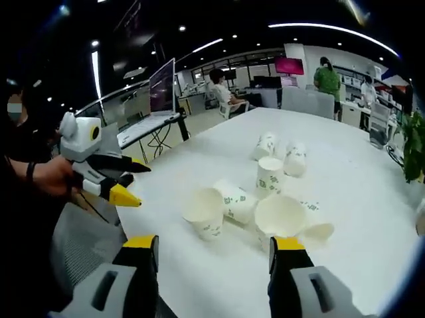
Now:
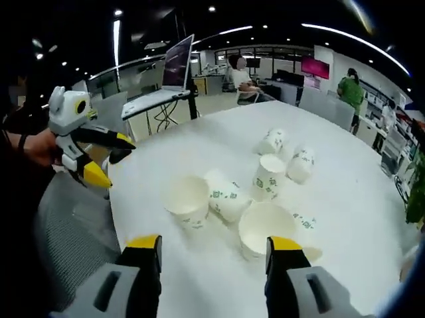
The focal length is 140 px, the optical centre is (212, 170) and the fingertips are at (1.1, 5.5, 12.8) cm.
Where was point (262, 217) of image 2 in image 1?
[274, 208]
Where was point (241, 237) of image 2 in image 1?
[261, 230]
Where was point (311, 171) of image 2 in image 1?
[305, 163]
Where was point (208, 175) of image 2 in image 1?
[216, 185]
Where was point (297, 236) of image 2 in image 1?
[307, 219]
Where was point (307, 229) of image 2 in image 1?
[314, 211]
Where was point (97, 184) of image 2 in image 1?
[126, 205]
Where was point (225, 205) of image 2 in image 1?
[237, 208]
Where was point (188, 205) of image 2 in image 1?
[207, 213]
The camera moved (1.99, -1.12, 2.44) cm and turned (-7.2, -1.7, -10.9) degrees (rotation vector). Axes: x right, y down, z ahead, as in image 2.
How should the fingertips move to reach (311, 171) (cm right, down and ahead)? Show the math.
Match in image 1: (305, 163)
Lens distortion: too large to triangulate
Estimated depth ~ 27.2 cm
Right of the camera ~ 23.2 cm
Down from the camera ~ 0.3 cm
From the fingertips = (right, down, depth) - fingertips = (23.2, 0.3, 27.2) - (1.1, 5.5, 12.8) = (22.1, -5.2, 14.4) cm
Between the fingers? no
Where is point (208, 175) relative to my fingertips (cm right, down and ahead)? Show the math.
Match in image 1: (216, 185)
Lens distortion: small
With the camera's turn undone = (216, 185) rotated by (7.2, 1.7, 10.9) degrees = (219, 168)
Shift in x = 219 - 208 = 11 px
Pixels from centre = 219 - 212 = 7 px
Depth = (focal length * move right - pixels from centre * move ahead) / shift = (140 * 1.99 - 7 * 2.44) / 11 = (278.6 - 17.08) / 11 = 261.52 / 11 = 23.8 cm
Right of the camera ~ -0.8 cm
Down from the camera ~ 1.0 cm
From the fingertips = (right, down, depth) - fingertips = (-0.8, 1.0, 23.8) - (1.1, 5.5, 12.8) = (-1.9, -4.5, 11.0) cm
Between the fingers? no
